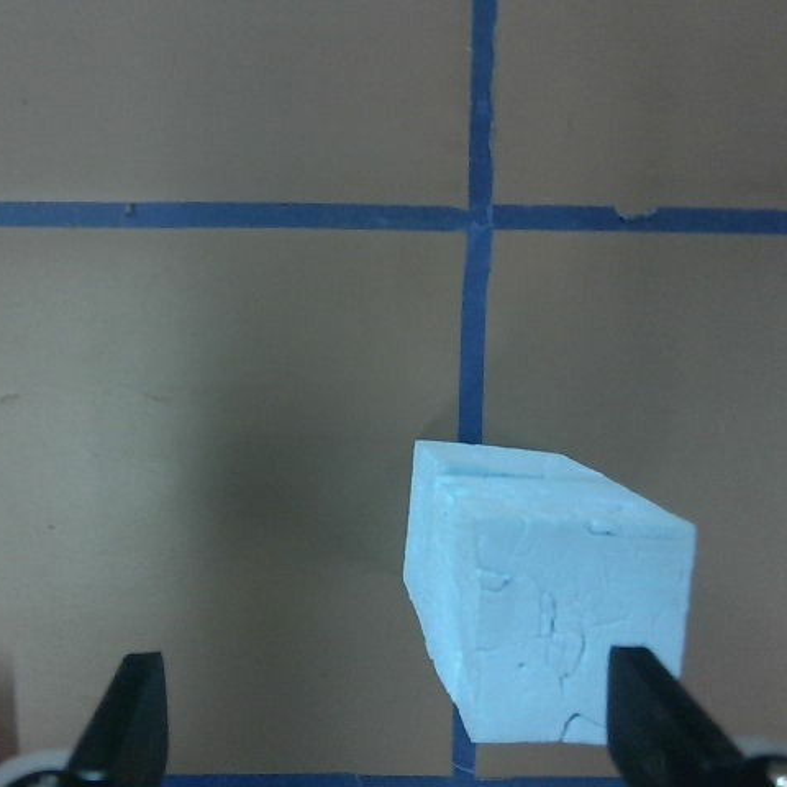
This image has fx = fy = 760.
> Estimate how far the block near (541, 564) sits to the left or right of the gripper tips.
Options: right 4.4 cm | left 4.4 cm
right 4.4 cm
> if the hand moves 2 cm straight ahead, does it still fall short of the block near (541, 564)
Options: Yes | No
Yes
